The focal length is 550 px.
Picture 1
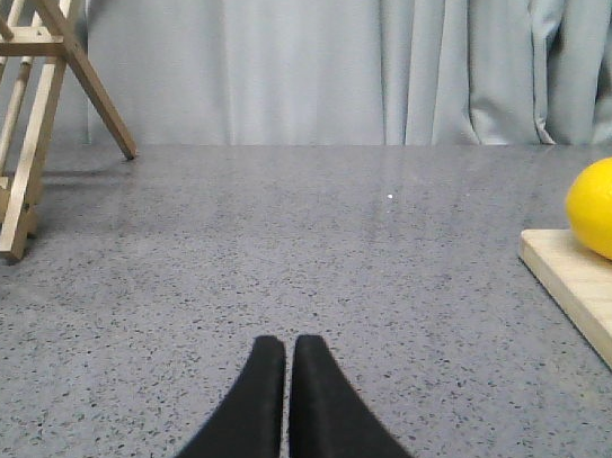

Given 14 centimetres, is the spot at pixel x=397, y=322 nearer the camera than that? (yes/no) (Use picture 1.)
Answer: no
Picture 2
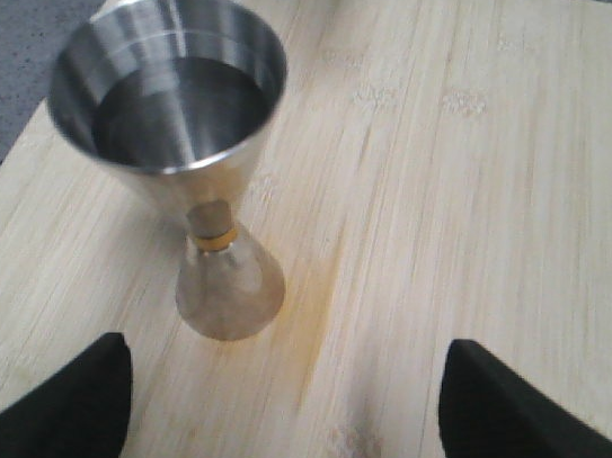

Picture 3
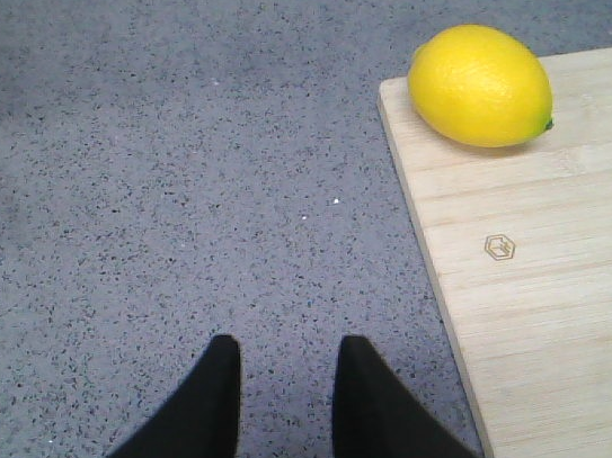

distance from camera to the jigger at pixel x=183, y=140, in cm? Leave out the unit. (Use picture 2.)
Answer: 13
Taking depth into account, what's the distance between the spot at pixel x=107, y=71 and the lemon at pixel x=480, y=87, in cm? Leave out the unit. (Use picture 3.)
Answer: 27
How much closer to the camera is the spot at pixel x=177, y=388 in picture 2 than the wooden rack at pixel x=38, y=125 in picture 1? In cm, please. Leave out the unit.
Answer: 23
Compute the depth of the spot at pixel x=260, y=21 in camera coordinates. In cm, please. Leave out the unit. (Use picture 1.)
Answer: 66
